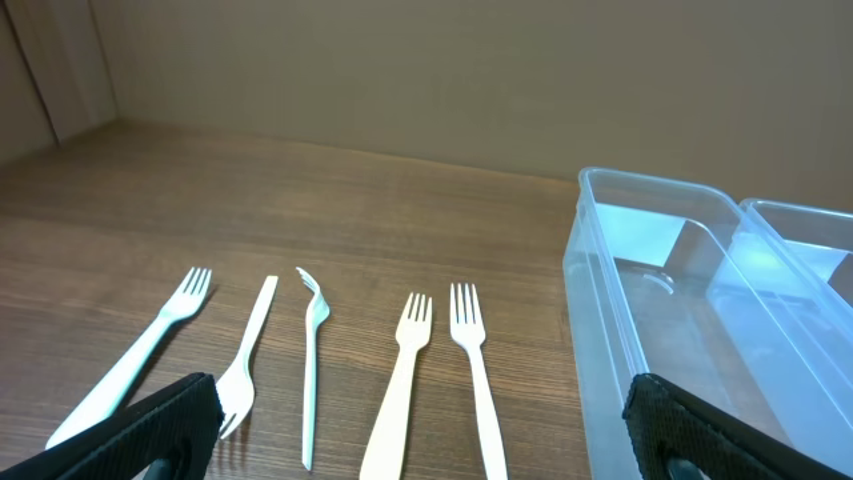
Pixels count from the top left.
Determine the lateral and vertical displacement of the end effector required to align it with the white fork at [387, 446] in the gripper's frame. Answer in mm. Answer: left by 24 mm, down by 151 mm
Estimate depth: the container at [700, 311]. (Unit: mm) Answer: approx. 395 mm
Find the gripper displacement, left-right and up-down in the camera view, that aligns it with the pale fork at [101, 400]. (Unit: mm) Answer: left by 196 mm, down by 128 mm
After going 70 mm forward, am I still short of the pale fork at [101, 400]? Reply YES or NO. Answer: YES
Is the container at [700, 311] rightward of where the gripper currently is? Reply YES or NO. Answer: YES
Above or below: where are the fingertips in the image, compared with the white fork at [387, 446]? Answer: above
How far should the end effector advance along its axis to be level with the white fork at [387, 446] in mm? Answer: approx. 107 mm
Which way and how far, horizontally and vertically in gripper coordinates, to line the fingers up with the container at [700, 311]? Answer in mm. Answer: right by 251 mm, down by 159 mm
